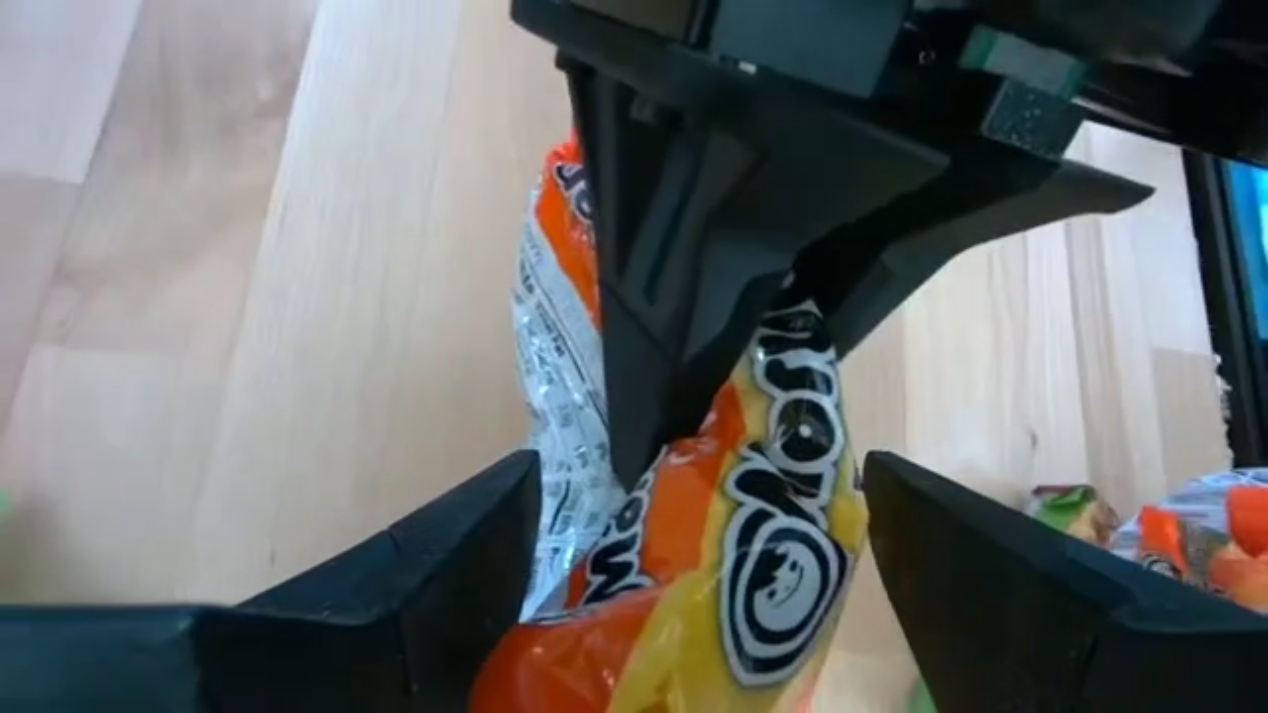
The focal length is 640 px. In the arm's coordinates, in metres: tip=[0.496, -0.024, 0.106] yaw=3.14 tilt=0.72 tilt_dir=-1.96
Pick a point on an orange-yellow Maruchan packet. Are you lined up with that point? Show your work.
Orange-yellow Maruchan packet: at (763, 535)
Where the gripper would land, going straight down: (573, 517)
Error right in the image: about -0.003 m
Error up in the image: about -0.011 m
Image right, in the arm's axes = (cos(yaw), sin(yaw)) = (cos(3.14), sin(3.14)) = (-1.000, 0.002)
Image up, in the arm's axes = (-sin(yaw), cos(yaw)) = (-0.002, -1.000)
Move = error right * image right + error up * image up = -0.003 * (-1.000, 0.002) + (-0.011) * (-0.002, -1.000) = (0.003, 0.011) m
Target = tip + move = (0.496, -0.024) + (0.003, 0.011) = (0.499, -0.013) m
Distance to move = sqrt(0.003^2 + 0.011^2) = 0.011 m
Lined up (within 0.02 m)? 0.011 < 0.02, so yes
